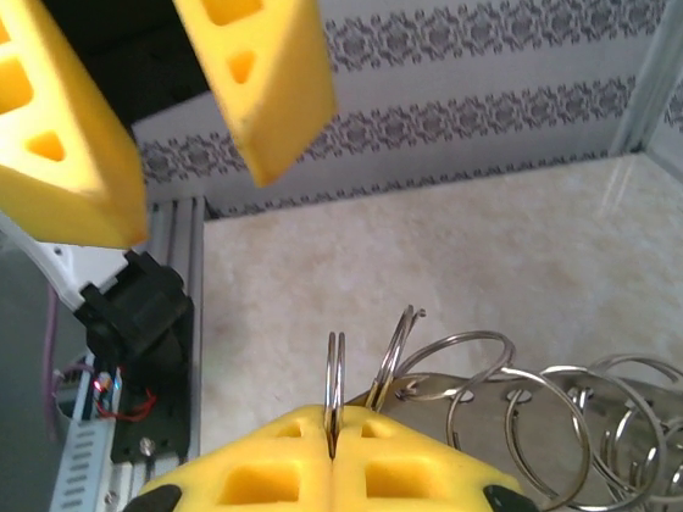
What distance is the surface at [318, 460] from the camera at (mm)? ~70 mm
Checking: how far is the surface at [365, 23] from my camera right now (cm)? ~62.1 cm
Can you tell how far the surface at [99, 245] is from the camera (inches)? ~3.4 in
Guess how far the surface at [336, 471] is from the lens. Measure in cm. ~6.7 cm
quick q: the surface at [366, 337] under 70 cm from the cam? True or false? true
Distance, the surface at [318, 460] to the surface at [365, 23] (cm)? ~64.5 cm
